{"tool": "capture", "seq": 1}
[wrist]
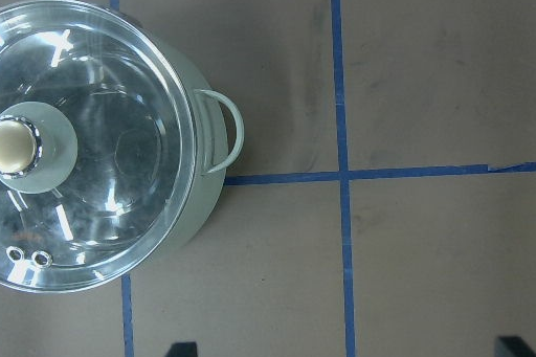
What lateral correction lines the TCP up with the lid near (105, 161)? 0.194 m left.
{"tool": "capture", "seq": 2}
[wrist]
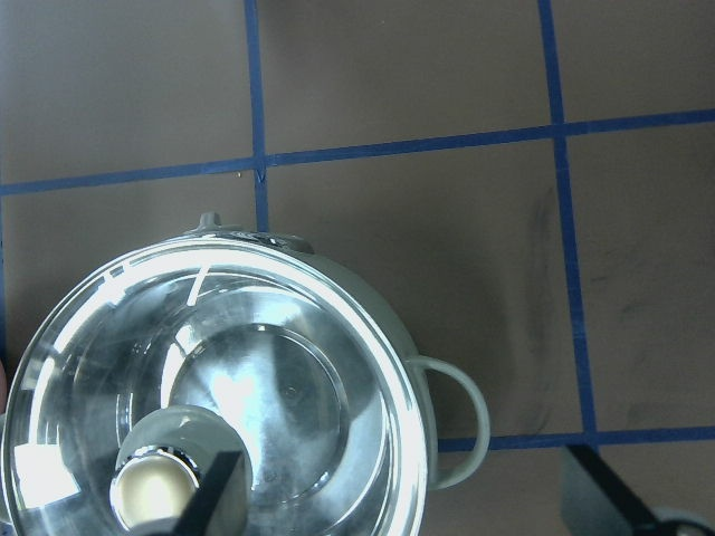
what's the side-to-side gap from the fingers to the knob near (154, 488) 0.101 m left.
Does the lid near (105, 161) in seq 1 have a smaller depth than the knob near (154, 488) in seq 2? No.
